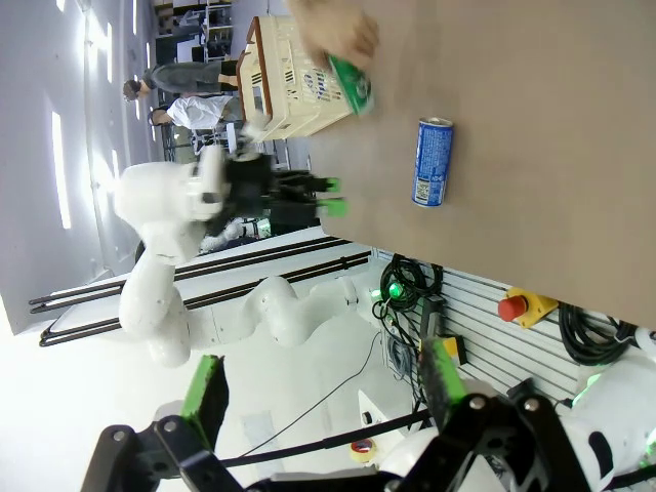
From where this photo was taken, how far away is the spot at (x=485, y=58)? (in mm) About 413 mm.
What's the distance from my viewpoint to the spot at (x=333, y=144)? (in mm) It's 975 mm away.
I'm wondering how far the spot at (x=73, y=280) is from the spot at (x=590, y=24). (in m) Just about 3.827 m.
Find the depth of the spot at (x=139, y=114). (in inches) 227.6 in or so.
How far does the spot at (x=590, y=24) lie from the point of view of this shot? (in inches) Roughly 9.9 in.
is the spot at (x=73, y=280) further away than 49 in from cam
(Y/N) Y.
